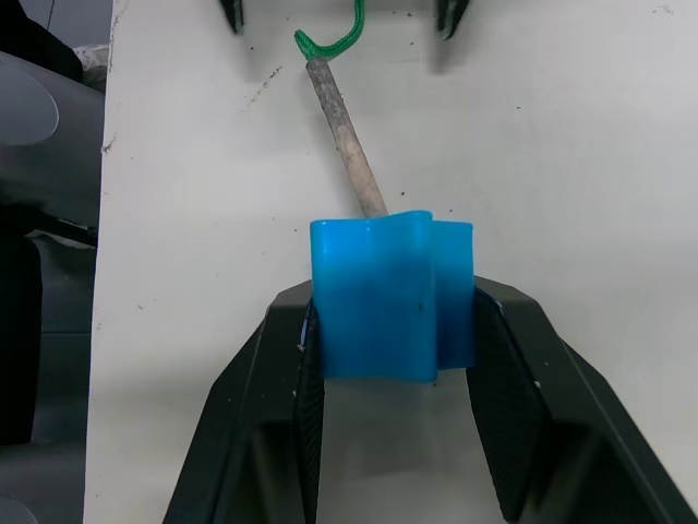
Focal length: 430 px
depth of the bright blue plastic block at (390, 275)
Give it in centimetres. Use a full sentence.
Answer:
From the viewpoint of this photo, the bright blue plastic block at (390, 275) is 7.9 cm away.
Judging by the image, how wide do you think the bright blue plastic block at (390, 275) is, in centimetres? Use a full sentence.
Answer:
Edge to edge, the bright blue plastic block at (390, 275) spans 3.1 cm.
